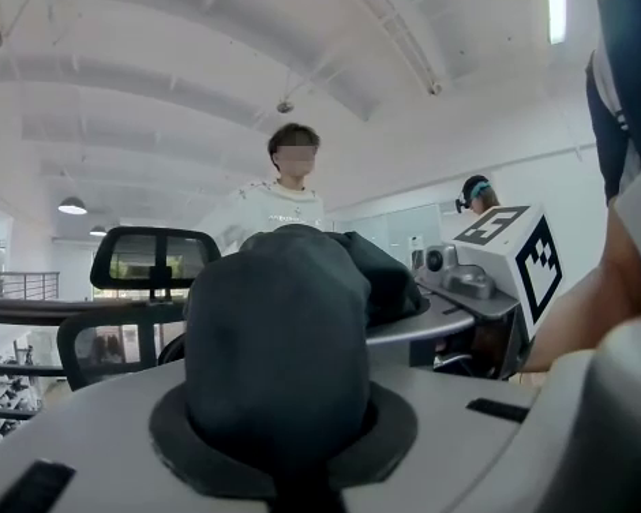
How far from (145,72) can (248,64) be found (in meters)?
1.488

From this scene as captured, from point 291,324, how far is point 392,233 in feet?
16.622

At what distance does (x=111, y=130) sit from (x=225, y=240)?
398.2cm

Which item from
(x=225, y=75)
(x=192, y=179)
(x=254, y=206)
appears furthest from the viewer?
(x=192, y=179)

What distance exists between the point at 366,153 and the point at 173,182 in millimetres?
4238

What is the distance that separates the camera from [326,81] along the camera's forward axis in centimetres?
230.8

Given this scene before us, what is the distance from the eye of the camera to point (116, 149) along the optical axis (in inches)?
92.22

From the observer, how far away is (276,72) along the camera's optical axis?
218.8 centimetres

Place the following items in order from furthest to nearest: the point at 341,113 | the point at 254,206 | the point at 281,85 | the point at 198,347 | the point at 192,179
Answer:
the point at 192,179 → the point at 341,113 → the point at 281,85 → the point at 254,206 → the point at 198,347

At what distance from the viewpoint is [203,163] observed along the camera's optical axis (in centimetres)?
362.7

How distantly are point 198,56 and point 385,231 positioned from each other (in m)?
4.862

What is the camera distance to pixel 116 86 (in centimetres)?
139.3

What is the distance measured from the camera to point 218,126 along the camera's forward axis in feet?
9.527

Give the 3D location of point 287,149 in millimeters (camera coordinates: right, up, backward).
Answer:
(-139, 491, -860)

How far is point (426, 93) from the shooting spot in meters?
2.377

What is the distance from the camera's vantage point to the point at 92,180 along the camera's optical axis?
2.571m

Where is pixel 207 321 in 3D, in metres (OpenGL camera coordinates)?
(-0.039, -0.024, -0.065)

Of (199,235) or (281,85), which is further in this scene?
(281,85)

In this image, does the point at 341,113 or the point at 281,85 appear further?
the point at 341,113

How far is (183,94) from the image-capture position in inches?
82.95

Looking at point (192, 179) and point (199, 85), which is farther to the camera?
point (192, 179)

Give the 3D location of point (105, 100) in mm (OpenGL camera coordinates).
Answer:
(-3089, 2362, -1502)

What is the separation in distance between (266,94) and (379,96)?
1785mm
